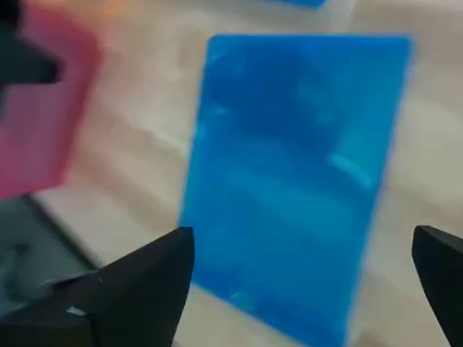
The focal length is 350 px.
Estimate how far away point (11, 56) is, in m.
0.15
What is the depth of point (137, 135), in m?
0.30
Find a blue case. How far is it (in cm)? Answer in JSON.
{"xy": [300, 91], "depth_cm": 20.4}
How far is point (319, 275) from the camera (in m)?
0.20
